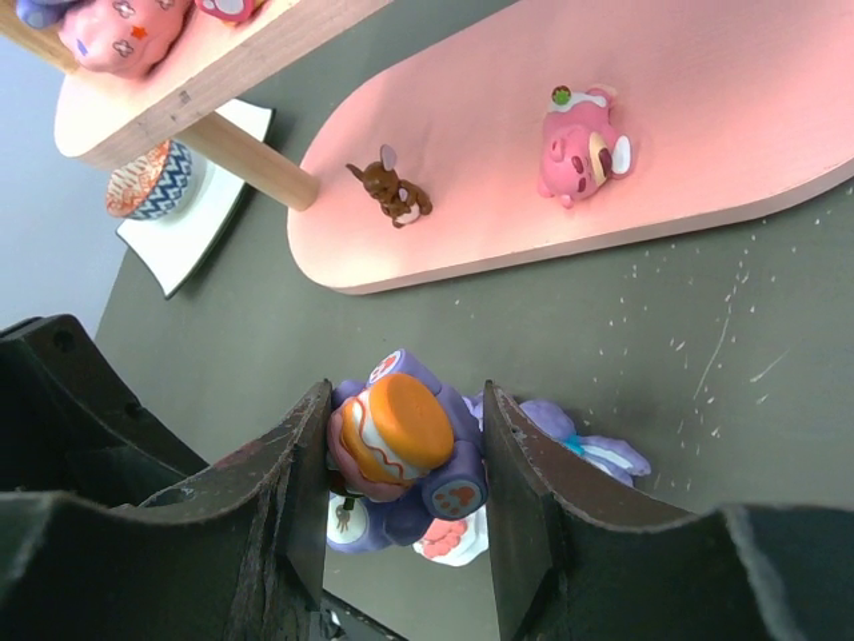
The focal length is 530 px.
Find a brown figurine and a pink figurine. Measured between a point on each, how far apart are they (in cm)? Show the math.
Brown figurine: pixel (395, 194), depth ≈ 31.1 cm
Pink figurine: pixel (585, 152), depth ≈ 23.4 cm
Gap across the image ≈ 9.0 cm
Depth gap = 31.1 − 23.4 = 7.7 cm
Total distance = √(gap across the image² + depth gap²) = √(9.0² + 7.7²) = 11.8 cm
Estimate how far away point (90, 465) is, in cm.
17.7
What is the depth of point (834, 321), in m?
0.209
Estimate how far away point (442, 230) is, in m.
0.314
